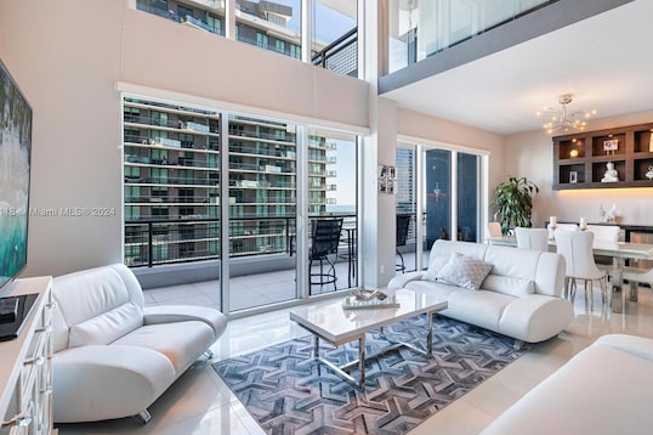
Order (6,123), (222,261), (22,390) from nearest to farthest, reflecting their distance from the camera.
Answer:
1. (22,390)
2. (6,123)
3. (222,261)

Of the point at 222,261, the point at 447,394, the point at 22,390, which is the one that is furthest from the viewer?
the point at 222,261

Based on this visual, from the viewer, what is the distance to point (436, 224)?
6.22 metres

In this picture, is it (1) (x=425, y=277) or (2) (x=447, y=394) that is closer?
(2) (x=447, y=394)

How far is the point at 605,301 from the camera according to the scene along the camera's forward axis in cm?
382

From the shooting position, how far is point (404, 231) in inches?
213

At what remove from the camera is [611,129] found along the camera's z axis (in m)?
5.35

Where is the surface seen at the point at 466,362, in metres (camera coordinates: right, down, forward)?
(1.14, 1.17, 2.67)

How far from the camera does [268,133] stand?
13.7 feet

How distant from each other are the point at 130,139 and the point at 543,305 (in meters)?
4.15

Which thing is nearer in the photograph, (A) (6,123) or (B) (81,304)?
(A) (6,123)

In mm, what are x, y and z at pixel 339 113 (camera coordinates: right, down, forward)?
(187, -1422, 4571)

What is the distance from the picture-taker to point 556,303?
285 cm

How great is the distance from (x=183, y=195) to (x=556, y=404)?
3665mm

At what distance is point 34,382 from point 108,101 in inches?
101

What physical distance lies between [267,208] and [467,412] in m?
3.03

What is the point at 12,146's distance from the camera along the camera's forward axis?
1640 millimetres

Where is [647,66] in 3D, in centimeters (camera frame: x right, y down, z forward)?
(351, -165, 341)

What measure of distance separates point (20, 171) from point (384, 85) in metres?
4.06

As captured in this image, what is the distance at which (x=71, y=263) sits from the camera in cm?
295

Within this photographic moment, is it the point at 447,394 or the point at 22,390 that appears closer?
the point at 22,390

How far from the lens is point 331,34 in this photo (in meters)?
4.81

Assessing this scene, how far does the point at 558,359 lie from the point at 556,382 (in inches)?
56.9
